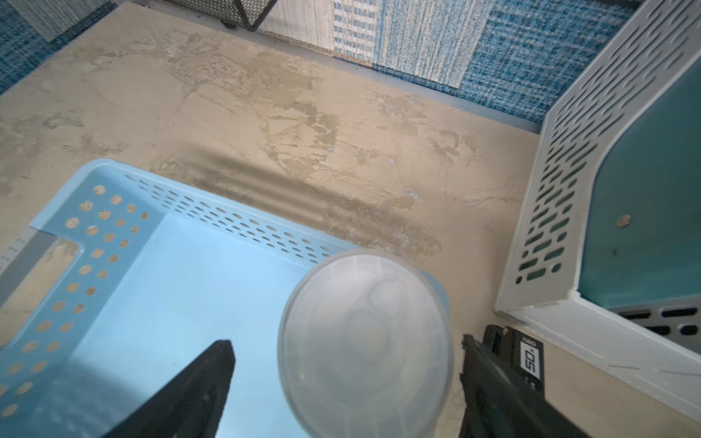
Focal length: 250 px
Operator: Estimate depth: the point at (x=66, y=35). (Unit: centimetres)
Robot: That's 43.9 cm.
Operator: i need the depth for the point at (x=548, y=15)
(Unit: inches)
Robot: Roughly 10.1 in.
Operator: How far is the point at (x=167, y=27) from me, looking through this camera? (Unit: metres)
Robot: Its depth is about 0.413 m.
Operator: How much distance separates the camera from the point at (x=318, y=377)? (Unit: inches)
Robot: Approximately 3.4 in.
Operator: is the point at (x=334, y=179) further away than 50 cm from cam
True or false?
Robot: False.
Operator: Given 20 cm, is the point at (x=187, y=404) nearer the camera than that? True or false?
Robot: True.
